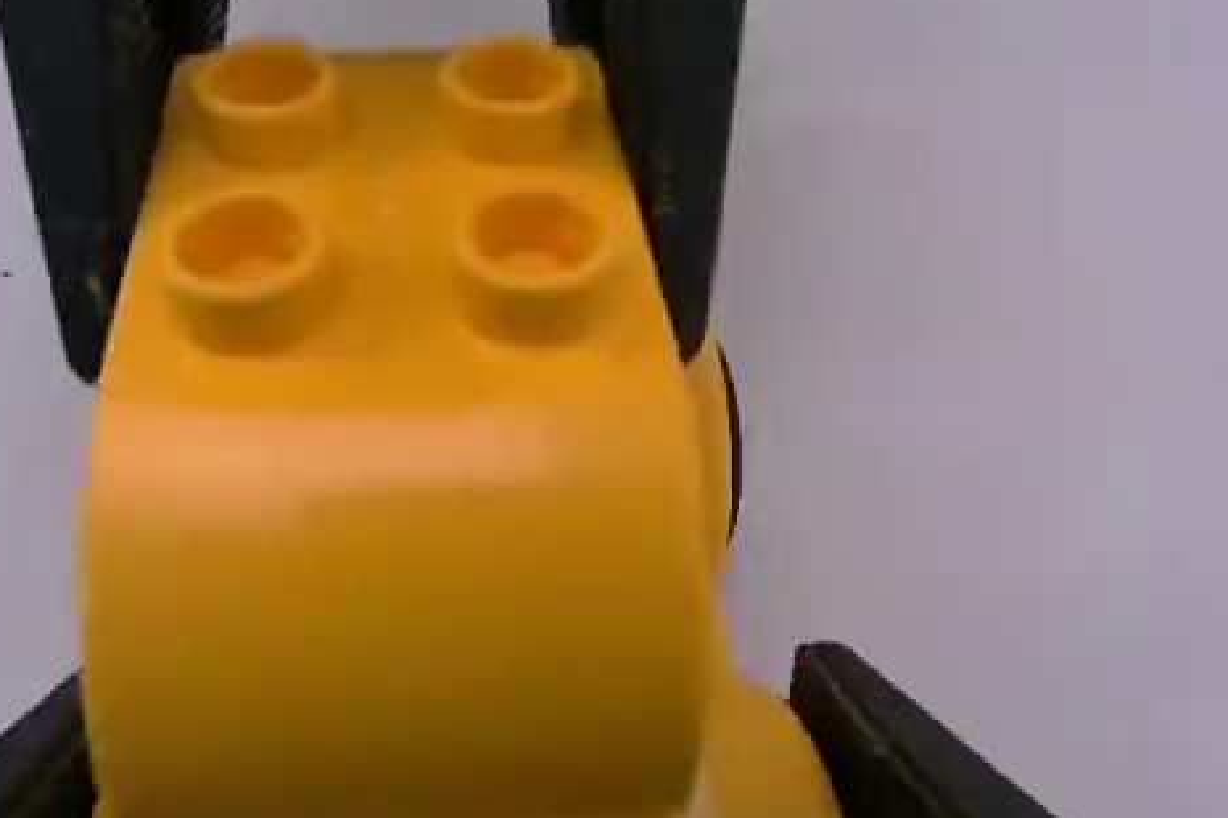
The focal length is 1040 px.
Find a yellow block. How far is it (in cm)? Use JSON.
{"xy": [394, 558], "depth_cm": 5.3}
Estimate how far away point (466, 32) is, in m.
0.197
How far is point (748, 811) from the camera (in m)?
0.071
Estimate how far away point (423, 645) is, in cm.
5.4
